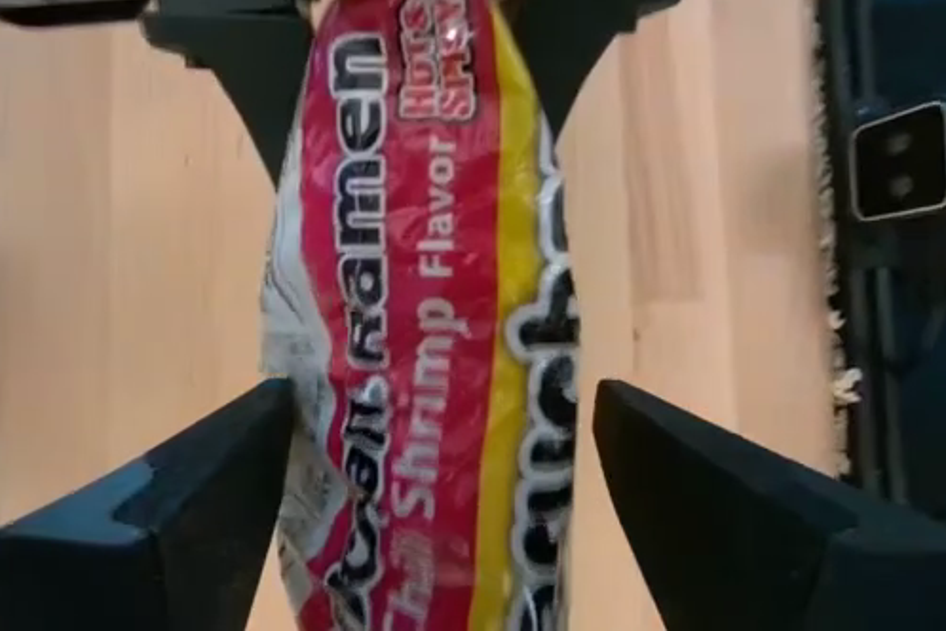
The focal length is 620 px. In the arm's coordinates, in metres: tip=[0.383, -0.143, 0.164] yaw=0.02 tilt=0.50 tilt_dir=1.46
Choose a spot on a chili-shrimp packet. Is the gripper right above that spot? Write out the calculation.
Chili-shrimp packet: at (426, 289)
Where the gripper would land: (440, 401)
Error right in the image ≈ -0.005 m
Error up in the image ≈ 0.017 m
Image right, in the arm's axes = (cos(yaw), sin(yaw)) = (cos(0.02), sin(0.02)) = (1.000, 0.020)
Image up, in the arm's axes = (-sin(yaw), cos(yaw)) = (-0.020, 1.000)
Move = error right · image right + error up · image up = -0.005 · (1.000, 0.020) + 0.017 · (-0.020, 1.000) = (-0.005, 0.017) m
New position = tip + move = (0.383, -0.143) + (-0.005, 0.017) = (0.378, -0.126) m
Length of the move = √((-0.005)² + 0.017²) = 0.018 m
Lined up (within 0.02 m)? 0.018 < 0.02, so yes
